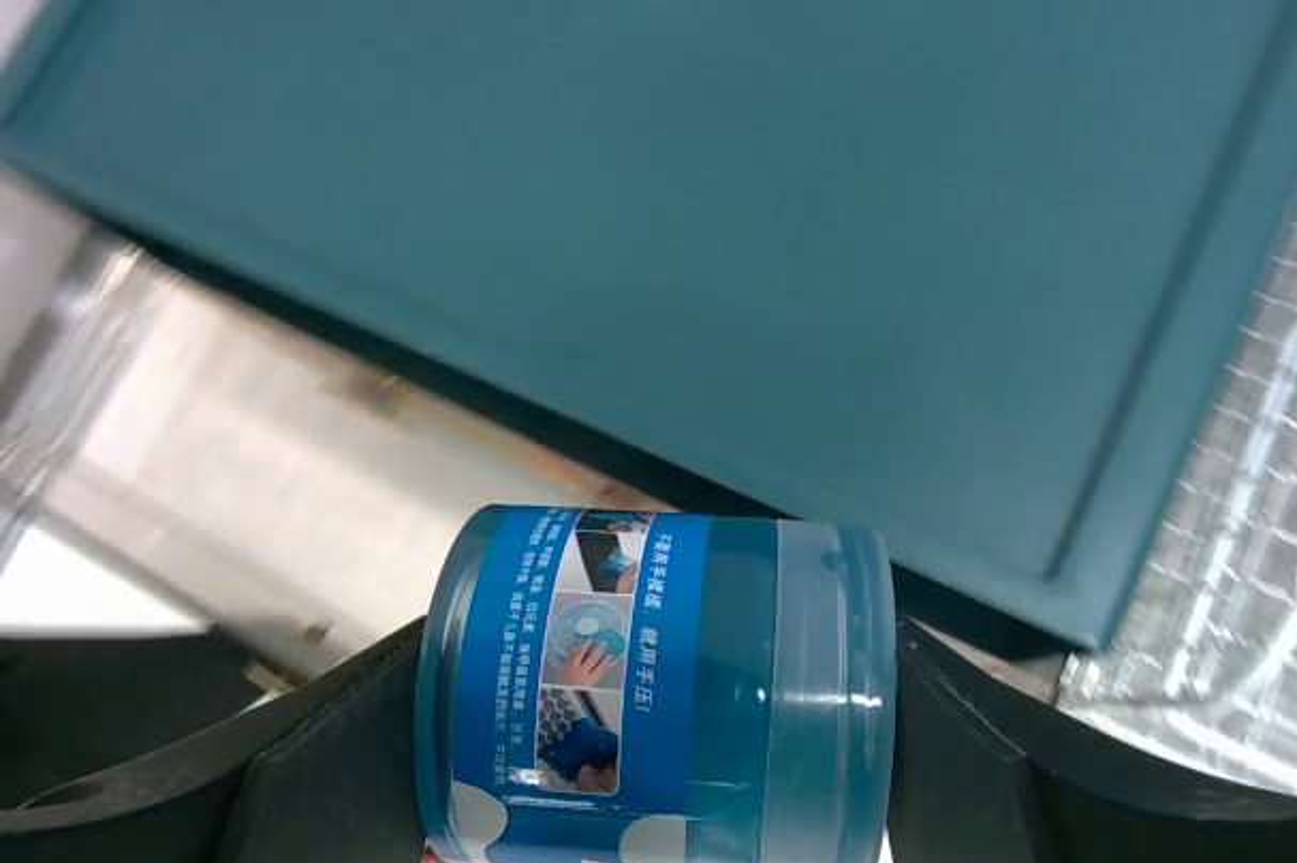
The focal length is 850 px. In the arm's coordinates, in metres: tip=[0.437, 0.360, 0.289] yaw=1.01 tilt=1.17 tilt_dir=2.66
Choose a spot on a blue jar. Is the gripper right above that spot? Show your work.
Blue jar: at (642, 663)
Going straight down, the gripper lands at: (658, 627)
Error right in the picture ≈ 0.006 m
Error up in the picture ≈ -0.011 m
Picture right, in the arm's axes = (cos(yaw), sin(yaw)) = (cos(1.01), sin(1.01)) = (0.532, 0.847)
Picture up, in the arm's axes = (-sin(yaw), cos(yaw)) = (-0.847, 0.532)
Move = error right × picture right + error up × picture up = 0.006 × (0.532, 0.847) + (-0.011) × (-0.847, 0.532) = (0.013, -0.001) m
Target = tip + move = (0.437, 0.360) + (0.013, -0.001) = (0.450, 0.359) m
Distance to move = √(0.013² + (-0.001)²) = 0.013 m
Lined up (within 0.02 m)? 0.013 < 0.02, so yes
